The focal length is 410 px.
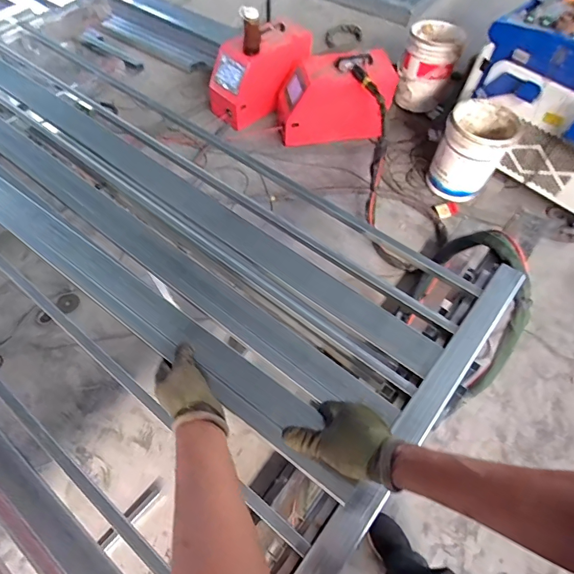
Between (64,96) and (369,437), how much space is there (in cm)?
125.1

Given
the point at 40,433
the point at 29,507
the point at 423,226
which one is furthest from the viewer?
the point at 423,226

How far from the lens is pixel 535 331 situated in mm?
1764

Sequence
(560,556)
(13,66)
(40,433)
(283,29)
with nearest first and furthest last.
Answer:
(560,556) → (40,433) → (13,66) → (283,29)

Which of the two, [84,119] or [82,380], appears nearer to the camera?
[84,119]

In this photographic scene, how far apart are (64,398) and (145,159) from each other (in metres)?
0.997

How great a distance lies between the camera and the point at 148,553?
1.893 ft

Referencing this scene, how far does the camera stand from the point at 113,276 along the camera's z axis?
728mm

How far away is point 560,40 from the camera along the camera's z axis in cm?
172.7

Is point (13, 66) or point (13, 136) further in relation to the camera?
point (13, 66)

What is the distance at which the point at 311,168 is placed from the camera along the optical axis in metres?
2.271

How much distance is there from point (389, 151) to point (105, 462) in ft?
6.724

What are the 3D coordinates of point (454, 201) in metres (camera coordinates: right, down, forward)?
(0.856, -0.434, 2.189)

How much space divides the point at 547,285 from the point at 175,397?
6.065 ft

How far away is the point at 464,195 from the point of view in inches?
85.04

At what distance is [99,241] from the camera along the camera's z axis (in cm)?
90.1

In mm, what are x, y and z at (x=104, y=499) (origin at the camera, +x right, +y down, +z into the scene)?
(-290, 338, 611)

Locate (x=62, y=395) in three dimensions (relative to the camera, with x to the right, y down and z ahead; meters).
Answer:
(-0.854, 0.413, 1.468)

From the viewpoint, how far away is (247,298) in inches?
39.93

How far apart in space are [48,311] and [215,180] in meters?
0.476

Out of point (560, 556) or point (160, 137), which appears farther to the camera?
point (160, 137)

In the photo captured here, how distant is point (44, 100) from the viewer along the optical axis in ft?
3.687

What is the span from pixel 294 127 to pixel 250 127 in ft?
0.786
